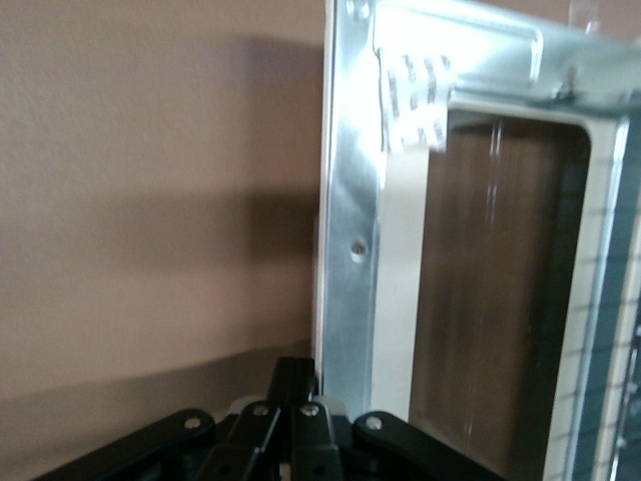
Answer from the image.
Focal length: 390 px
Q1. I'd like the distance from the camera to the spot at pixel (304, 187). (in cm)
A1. About 16.4 cm from the camera.

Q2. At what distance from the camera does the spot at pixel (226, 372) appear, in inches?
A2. Roughly 6.4 in.

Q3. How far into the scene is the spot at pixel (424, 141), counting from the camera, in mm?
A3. The depth is 133 mm.

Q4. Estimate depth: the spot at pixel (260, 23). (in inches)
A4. Somewhere near 5.8 in.

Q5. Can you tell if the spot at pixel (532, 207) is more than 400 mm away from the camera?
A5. no

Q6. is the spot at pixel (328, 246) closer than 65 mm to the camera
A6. no

